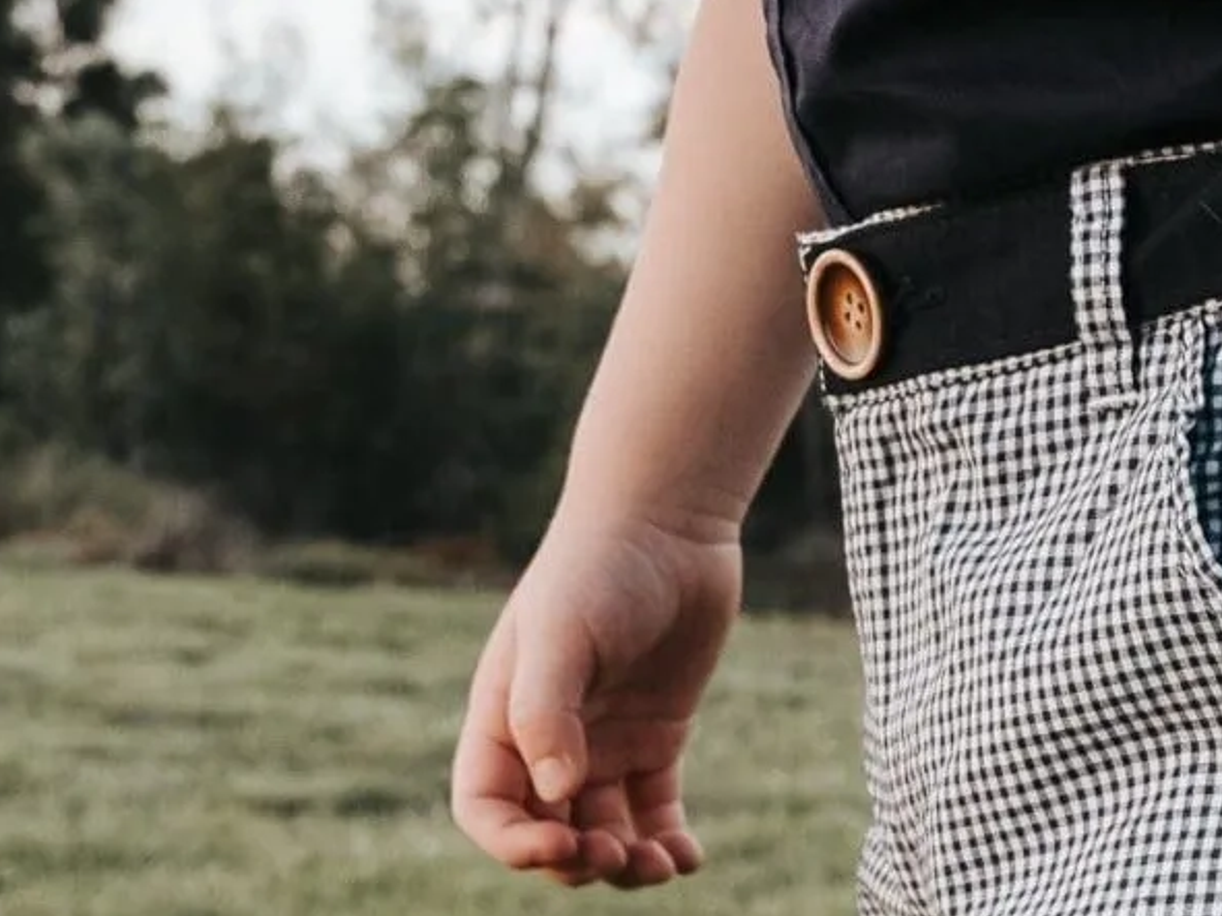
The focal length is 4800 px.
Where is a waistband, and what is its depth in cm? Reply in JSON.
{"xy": [1202, 238], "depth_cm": 101.1}
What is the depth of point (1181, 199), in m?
1.017
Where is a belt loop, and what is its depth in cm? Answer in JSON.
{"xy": [1101, 271], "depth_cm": 102.2}
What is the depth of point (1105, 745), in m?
1.008
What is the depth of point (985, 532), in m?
1.044
